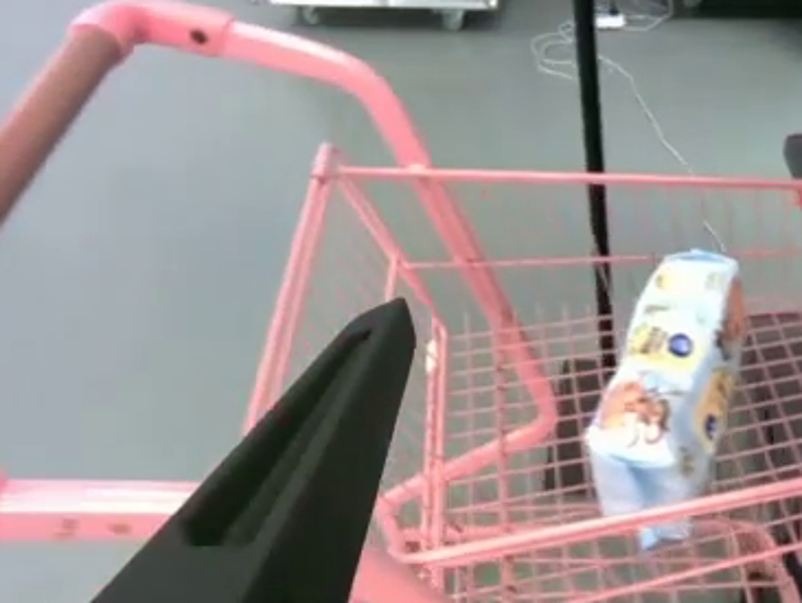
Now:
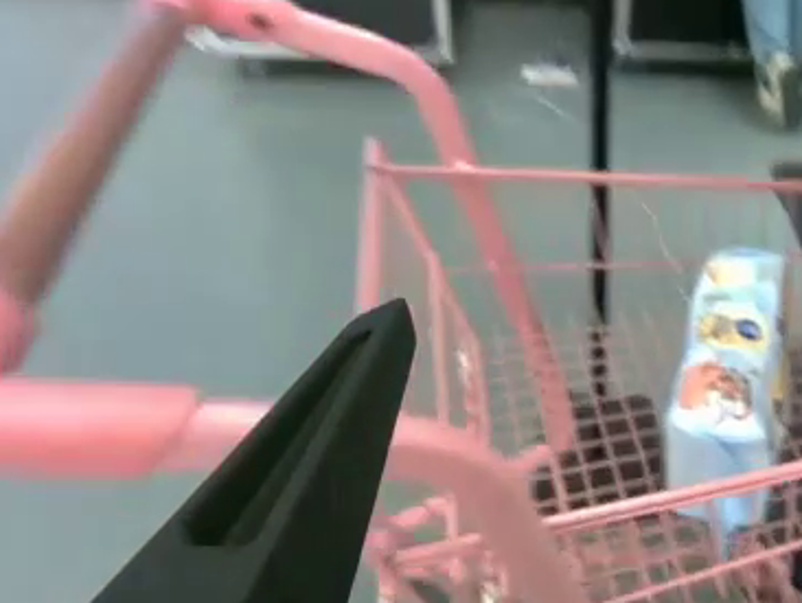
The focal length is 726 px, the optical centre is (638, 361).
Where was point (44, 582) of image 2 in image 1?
hidden
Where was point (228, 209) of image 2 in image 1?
[279, 166]
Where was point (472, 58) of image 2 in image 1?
[517, 3]
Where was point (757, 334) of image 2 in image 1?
[688, 350]
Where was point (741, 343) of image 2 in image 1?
[670, 360]
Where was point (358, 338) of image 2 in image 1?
on the gripper
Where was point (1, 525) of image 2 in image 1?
[73, 467]
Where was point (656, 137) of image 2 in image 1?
[704, 85]
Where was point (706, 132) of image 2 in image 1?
[758, 79]
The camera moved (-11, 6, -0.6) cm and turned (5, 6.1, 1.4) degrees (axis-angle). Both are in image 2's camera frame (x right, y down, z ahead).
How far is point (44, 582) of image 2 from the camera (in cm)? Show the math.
Match in image 1: hidden, so can't triangulate
Depth by eye ≈ 108.8 cm
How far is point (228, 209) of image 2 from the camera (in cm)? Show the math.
Match in image 1: (279, 166)
Lens distortion: small
With the camera's turn undone = (279, 166) rotated by (-5, -6.1, -1.4) degrees = (181, 233)
Shift in x = 181 - 228 = -47 px
Pixels from centre = 181 - 638 = -457 px
Depth = (focal length × move right - pixels from centre × move ahead) / shift = (726 × (-11) - (-457) × (-0.6)) / (-47) = (-7986 - 274.2) / (-47) = -8260.2 / (-47) = 175.7 cm
